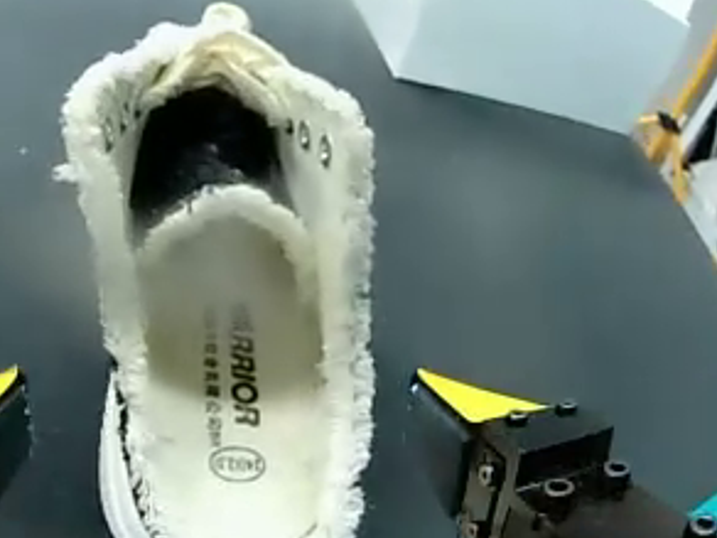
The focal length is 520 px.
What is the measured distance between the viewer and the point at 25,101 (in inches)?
9.31

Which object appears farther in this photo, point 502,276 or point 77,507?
point 502,276

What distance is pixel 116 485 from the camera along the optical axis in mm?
133

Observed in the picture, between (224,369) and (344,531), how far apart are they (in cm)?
6.8

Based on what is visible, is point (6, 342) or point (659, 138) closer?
point (6, 342)

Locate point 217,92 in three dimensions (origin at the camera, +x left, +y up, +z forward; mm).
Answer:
(52, 67, 182)

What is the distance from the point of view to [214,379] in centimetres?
16.0

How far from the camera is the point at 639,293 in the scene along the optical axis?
325mm

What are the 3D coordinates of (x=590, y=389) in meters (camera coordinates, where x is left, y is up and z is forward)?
(-0.128, -0.066, 0.256)

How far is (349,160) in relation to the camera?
5.42 inches

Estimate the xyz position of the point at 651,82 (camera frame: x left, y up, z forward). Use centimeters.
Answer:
(-30.6, 16.5, 43.6)

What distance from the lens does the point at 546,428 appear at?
7.7 centimetres

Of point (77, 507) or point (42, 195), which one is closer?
point (77, 507)

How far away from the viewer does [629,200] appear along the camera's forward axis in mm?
405

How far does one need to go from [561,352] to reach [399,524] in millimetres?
133

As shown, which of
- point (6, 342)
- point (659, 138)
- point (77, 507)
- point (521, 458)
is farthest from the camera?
point (659, 138)

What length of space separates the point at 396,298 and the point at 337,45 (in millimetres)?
242

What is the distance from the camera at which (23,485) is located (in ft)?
0.44

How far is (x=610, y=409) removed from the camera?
0.25 m

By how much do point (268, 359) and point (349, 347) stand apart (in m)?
0.04

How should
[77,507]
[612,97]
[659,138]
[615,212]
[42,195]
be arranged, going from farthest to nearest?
[659,138]
[612,97]
[615,212]
[42,195]
[77,507]

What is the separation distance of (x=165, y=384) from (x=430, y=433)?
9.0cm

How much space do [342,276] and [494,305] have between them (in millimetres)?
147
